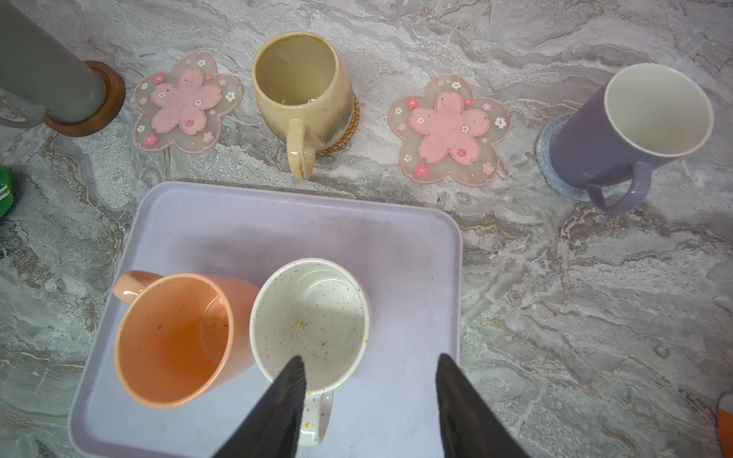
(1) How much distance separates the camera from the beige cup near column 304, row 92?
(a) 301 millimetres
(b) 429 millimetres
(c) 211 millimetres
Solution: a
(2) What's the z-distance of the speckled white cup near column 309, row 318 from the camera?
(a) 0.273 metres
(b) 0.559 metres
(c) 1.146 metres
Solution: a
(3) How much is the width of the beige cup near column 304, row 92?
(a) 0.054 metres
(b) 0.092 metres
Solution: b
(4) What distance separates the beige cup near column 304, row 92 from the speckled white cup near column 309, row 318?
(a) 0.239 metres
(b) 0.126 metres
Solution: a
